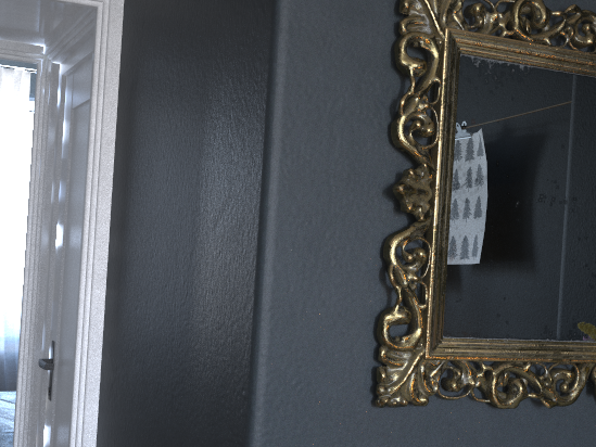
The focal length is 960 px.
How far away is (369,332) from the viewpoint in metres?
1.72

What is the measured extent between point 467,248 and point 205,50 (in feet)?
2.21

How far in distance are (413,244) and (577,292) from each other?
0.37 m

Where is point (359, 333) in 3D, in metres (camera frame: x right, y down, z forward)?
(0.11, 0.20, 1.71)

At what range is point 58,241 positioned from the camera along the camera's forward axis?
341 cm

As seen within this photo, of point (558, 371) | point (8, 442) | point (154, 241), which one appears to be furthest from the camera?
point (8, 442)

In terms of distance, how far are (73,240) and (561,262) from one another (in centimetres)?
185

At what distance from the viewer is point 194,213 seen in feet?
6.47

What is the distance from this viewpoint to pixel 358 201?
5.61 ft

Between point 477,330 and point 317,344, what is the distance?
319 mm

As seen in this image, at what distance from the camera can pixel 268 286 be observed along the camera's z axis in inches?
64.4

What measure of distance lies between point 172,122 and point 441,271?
0.75 metres

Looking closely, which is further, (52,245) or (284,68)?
(52,245)

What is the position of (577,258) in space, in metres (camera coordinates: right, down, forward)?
(0.54, 0.07, 1.89)

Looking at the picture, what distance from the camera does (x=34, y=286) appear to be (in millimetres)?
3474

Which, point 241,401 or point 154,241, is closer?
point 241,401

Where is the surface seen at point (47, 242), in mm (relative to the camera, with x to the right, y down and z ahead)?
(-911, 69, 3482)

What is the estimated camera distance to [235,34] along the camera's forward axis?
1.83 meters

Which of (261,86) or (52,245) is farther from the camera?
(52,245)

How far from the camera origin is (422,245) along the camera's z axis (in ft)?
5.79

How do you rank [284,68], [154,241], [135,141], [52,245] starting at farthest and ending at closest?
[52,245] > [135,141] > [154,241] > [284,68]

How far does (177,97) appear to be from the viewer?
2141mm

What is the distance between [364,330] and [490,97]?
50cm
